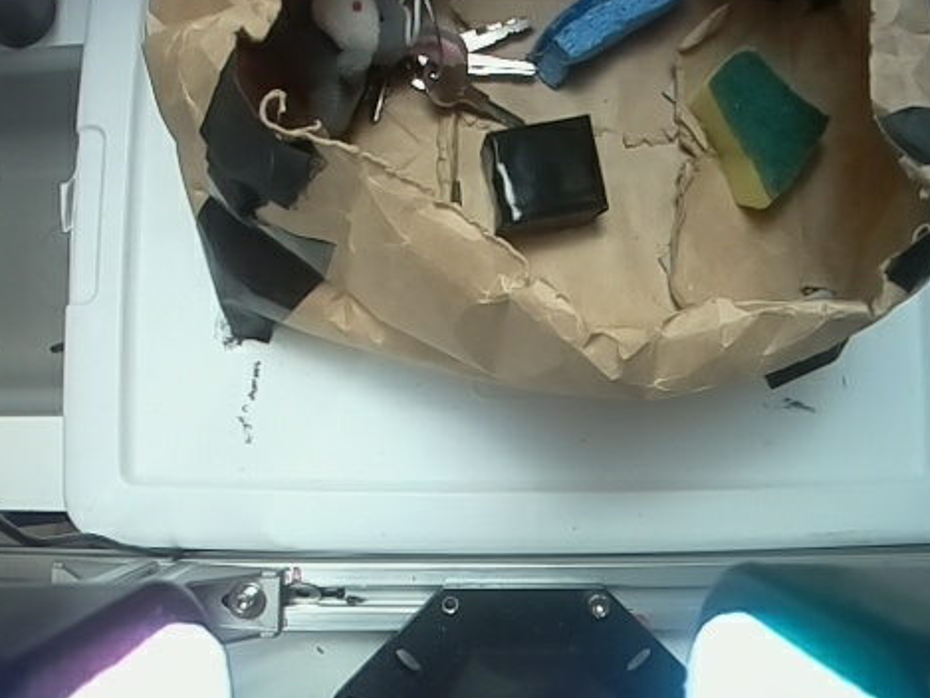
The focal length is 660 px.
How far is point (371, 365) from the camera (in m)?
0.282
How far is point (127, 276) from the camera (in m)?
0.286
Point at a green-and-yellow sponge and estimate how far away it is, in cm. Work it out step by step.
Position in the image: (762, 127)
Edge pixels: (703, 87), (798, 174)
Apparent size = √((798 − 703)² + (174 − 87)²) = 129 px
Physical size ≈ 5.3 cm
Distance from the camera = focal length × physical size ÷ apparent size = 660 × 5.3 ÷ 129 = 27.1 cm
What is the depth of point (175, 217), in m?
0.289
